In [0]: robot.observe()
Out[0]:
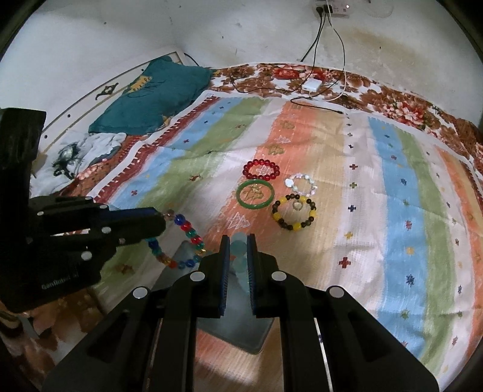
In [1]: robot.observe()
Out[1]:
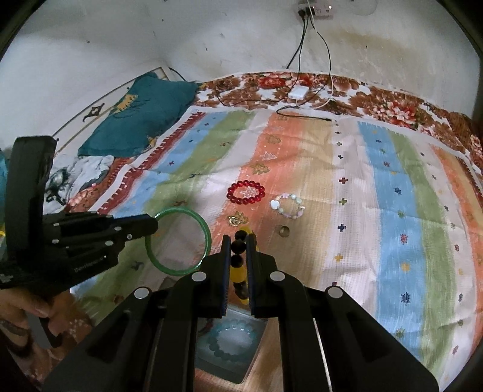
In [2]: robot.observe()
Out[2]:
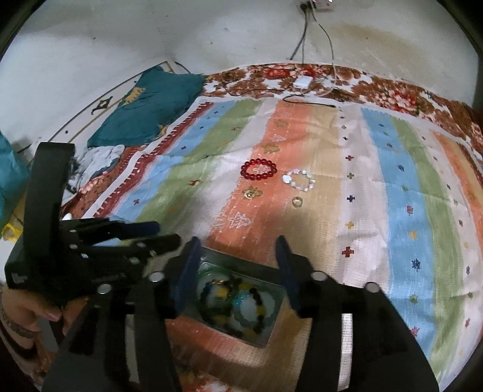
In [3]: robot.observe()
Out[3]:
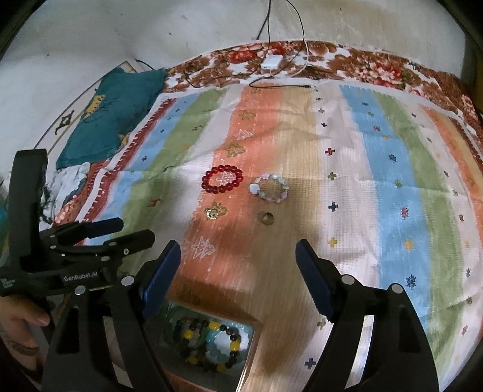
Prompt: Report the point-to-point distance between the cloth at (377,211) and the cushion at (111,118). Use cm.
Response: 84.0

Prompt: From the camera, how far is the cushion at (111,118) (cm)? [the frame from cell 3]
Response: 53.6

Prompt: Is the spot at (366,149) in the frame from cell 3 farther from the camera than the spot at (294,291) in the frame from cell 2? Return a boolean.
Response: true

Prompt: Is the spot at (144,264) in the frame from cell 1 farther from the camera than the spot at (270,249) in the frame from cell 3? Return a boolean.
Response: true

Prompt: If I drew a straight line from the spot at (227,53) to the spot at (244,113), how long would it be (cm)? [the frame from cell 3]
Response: 56.3

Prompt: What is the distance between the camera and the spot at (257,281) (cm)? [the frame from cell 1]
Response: 7.6

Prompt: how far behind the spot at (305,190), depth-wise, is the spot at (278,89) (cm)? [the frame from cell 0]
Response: 36.6

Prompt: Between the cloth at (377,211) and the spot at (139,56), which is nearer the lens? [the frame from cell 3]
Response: cloth at (377,211)

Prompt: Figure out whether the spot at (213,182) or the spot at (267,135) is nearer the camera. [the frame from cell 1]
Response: spot at (213,182)

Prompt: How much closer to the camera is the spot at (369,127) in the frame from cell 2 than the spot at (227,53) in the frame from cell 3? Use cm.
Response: 27.2

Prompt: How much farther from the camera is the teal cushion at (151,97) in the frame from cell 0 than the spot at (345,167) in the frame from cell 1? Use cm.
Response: 24.3

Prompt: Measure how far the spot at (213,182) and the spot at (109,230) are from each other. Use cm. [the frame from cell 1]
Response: 29.7

